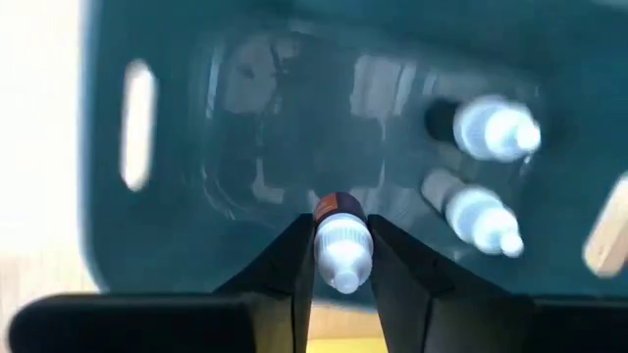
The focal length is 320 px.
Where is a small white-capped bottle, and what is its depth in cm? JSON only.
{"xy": [496, 126], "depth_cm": 9.2}
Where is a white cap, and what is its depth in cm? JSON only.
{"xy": [343, 243], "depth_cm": 8.6}
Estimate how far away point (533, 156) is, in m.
0.133
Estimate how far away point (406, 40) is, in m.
0.120
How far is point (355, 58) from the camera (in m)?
0.122
